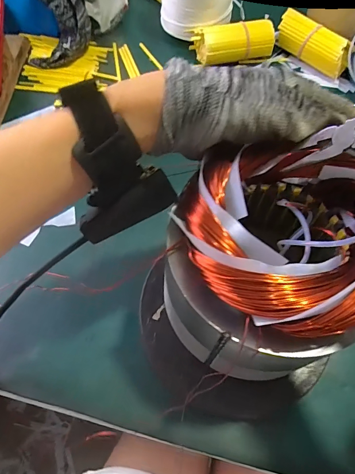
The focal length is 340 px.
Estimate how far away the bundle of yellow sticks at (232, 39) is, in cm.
53.7
